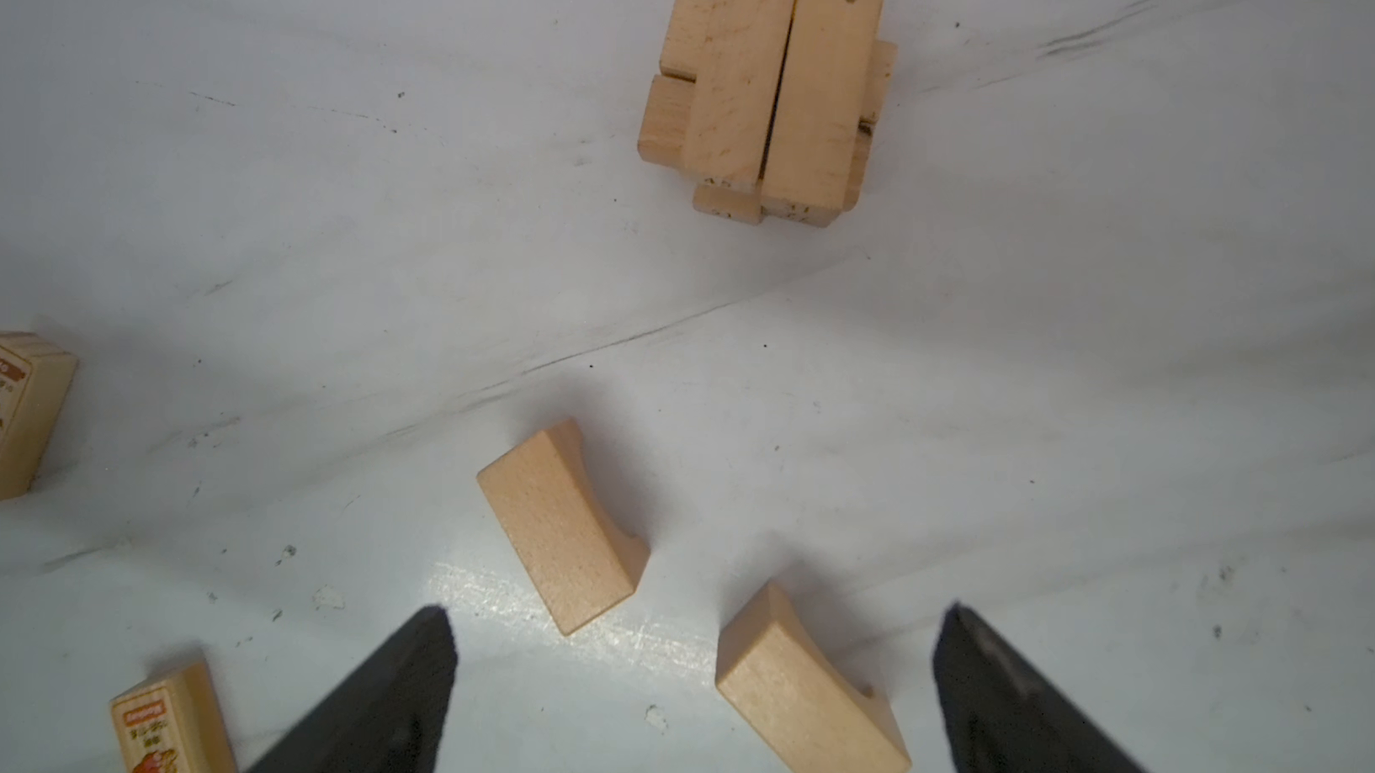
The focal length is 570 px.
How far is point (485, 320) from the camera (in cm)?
22.4
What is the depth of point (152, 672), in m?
0.23
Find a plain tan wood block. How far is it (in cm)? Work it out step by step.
Location: (825, 727)
Edges: (768, 745), (841, 676)
Apparent size = sqrt((841 - 768)^2 + (745 - 676)^2) = 100 px
True size ≈ 3.1 cm
Depth = focal length * true size / apparent size = 570 * 3.1 / 100 = 17.7 cm
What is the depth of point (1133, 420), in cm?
19.9
